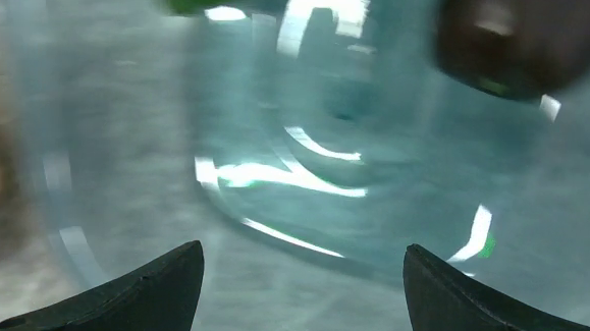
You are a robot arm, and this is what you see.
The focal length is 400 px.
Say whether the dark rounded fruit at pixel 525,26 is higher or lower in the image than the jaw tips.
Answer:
Higher
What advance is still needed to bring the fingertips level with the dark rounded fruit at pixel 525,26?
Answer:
4.4cm
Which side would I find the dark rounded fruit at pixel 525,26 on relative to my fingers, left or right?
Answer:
Right
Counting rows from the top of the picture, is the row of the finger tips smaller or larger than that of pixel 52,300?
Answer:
Smaller
